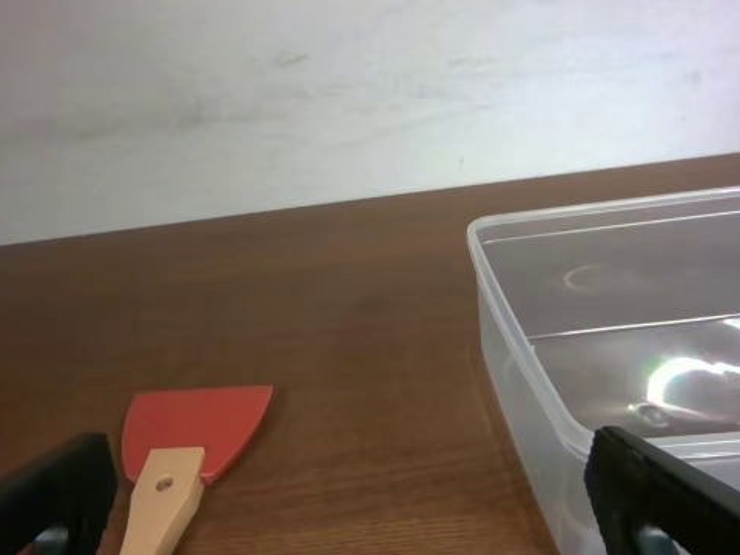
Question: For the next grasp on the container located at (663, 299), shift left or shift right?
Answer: right

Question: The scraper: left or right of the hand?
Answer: left

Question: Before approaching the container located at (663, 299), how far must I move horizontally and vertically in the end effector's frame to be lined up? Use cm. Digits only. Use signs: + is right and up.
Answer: [21.8, -9.5]

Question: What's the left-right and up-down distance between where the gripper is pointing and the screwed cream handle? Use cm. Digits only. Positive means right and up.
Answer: [-10.2, -15.4]

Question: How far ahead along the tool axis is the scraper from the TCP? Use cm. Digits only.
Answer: 16.9

